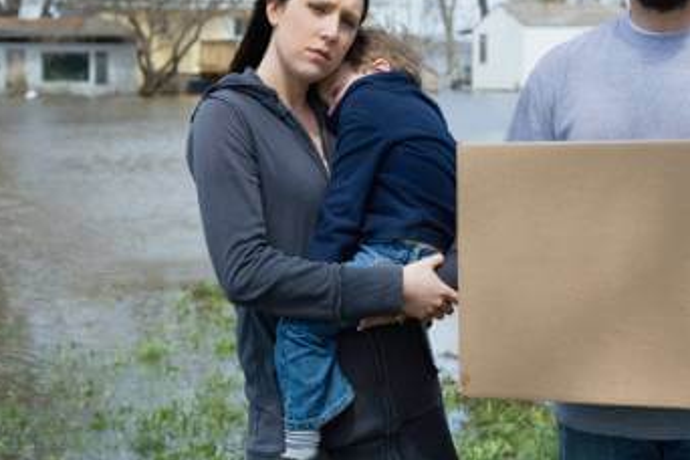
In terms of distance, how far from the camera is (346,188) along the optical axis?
2616mm

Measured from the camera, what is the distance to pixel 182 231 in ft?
46.1

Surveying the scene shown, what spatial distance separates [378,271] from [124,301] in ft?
24.6

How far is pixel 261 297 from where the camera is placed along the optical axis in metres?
2.57

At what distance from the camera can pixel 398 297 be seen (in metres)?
2.59

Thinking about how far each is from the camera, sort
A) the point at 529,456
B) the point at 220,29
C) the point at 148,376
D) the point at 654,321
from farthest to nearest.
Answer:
1. the point at 220,29
2. the point at 148,376
3. the point at 529,456
4. the point at 654,321

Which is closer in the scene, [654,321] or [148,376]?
[654,321]

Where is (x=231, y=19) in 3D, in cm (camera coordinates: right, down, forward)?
(-503, -930, 6197)

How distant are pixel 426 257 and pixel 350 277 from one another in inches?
6.9

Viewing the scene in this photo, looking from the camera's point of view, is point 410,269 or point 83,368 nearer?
point 410,269

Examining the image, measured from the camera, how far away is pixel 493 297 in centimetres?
252

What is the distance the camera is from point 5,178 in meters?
19.1

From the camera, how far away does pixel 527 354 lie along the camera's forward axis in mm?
2500

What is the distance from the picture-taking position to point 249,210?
2.60m

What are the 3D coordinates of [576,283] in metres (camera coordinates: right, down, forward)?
(0.40, 0.09, 2.45)

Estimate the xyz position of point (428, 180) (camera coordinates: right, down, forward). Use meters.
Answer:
(0.16, -0.09, 2.67)

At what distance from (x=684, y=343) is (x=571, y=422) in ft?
1.55

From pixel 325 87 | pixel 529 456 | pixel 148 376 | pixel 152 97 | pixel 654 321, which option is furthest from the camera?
pixel 152 97

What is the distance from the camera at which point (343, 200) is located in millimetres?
2614

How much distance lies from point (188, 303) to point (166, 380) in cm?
251

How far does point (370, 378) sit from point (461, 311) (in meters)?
0.26

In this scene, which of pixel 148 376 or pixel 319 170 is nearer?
pixel 319 170

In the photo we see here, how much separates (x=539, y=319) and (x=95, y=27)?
5556 cm
